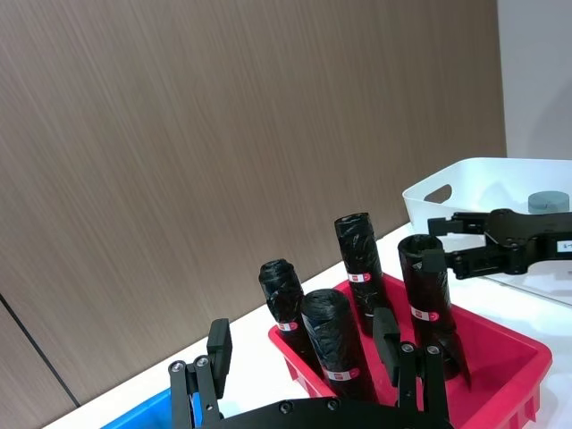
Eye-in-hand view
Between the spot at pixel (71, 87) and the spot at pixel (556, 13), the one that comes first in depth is the spot at pixel (71, 87).
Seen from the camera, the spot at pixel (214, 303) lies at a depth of 581 mm.
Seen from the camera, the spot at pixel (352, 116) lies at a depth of 632 mm.
